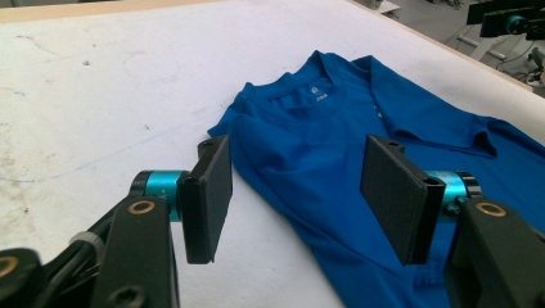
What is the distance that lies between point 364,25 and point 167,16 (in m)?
0.355

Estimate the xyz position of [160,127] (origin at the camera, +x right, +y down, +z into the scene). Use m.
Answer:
(-0.084, -0.019, 0.211)

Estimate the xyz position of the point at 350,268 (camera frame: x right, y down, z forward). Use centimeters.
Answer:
(4.2, 6.2, 14.9)

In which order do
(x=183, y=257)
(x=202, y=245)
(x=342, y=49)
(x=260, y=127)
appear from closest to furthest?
(x=202, y=245), (x=183, y=257), (x=260, y=127), (x=342, y=49)

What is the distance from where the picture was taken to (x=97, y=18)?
1.015 ft

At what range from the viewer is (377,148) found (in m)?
0.098

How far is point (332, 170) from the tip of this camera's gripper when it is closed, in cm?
10.0

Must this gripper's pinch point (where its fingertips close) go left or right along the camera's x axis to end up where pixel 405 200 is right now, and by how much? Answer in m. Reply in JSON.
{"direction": "right", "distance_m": 0.028}

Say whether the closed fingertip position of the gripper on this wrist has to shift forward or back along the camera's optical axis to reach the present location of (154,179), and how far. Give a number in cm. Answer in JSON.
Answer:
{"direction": "back", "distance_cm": 3.0}

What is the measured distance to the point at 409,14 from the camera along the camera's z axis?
321.0 cm

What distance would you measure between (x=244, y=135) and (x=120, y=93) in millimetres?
122

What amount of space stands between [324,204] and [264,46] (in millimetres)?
262

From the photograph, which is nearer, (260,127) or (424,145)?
(260,127)

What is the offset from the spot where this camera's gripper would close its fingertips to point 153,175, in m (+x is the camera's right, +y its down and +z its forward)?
(-0.047, 0.000, -0.028)

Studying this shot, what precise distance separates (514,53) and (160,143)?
12.209 feet

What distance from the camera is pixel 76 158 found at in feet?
0.572

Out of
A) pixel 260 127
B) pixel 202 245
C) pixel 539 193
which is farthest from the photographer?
pixel 539 193

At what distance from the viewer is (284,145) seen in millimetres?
187

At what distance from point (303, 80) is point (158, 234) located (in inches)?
10.46

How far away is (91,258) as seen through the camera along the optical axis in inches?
2.49

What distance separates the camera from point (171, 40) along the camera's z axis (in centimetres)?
31.5

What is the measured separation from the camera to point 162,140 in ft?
0.661

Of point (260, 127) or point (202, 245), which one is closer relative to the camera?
point (202, 245)

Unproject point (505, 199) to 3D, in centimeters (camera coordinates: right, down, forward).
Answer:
(20.2, 4.0, 23.8)

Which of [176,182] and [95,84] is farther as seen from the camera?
[95,84]

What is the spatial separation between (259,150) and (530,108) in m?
0.460

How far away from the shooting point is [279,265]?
0.155 meters
